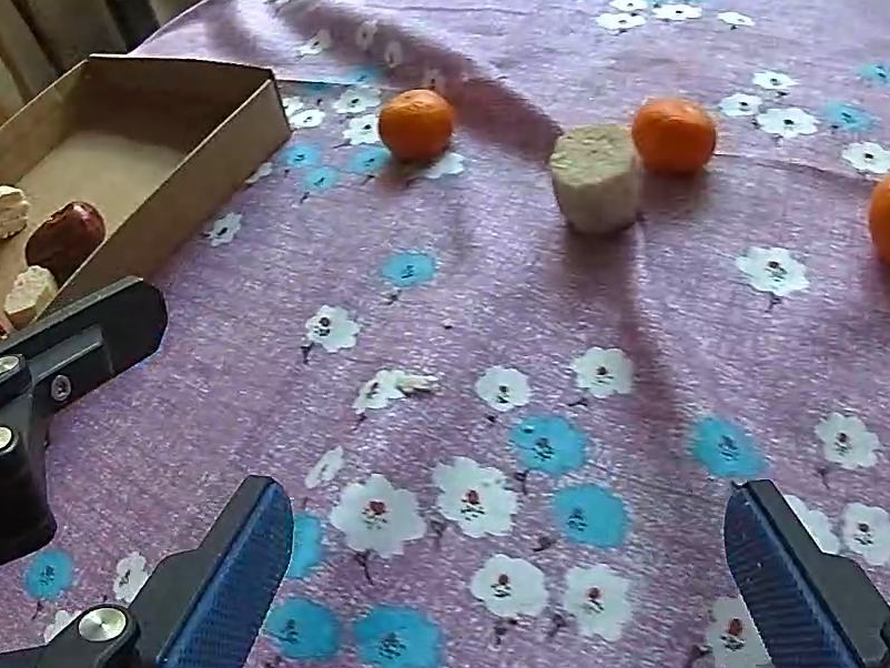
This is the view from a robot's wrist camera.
Tell me how wide the tangerine @ x=414, y=120 is. (in centimeters)
Answer: 3.4 centimeters
Distance of the shallow cardboard tray from the lens in centimeters?
Answer: 36.4 centimeters
If I'm looking through this camera, how far away is the tangerine @ x=414, y=120 in centimeters?
Answer: 29.2 centimeters
